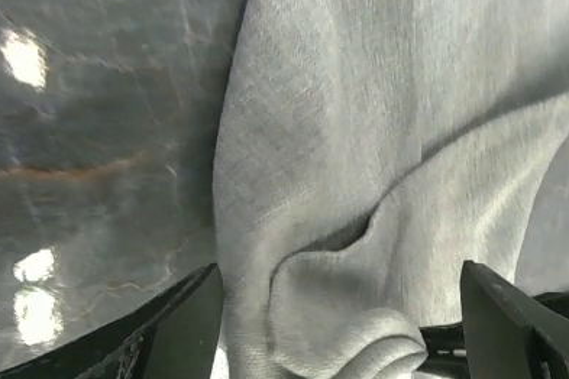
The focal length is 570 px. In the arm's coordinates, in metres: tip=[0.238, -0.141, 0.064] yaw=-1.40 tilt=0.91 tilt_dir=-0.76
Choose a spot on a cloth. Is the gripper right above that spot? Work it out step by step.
Cloth: pixel (420, 60)
Spot straight below the gripper: (223, 222)
Error right in the image ≈ 0.107 m
Error up in the image ≈ 0.040 m
Image right, in the arm's axes = (cos(yaw), sin(yaw)) = (cos(-1.40), sin(-1.40)) = (0.170, -0.985)
Image up, in the arm's axes = (-sin(yaw), cos(yaw)) = (0.985, 0.170)
Move = error right × image right + error up × image up = 0.107 × (0.170, -0.985) + 0.040 × (0.985, 0.170) = (0.058, -0.099) m
Goal = tip + move = (0.238, -0.141) + (0.058, -0.099) = (0.296, -0.240) m
Length of the move = √(0.058² + (-0.099)²) = 0.115 m
Lined up (within 0.02 m)? 0.115 ≥ 0.02, so no
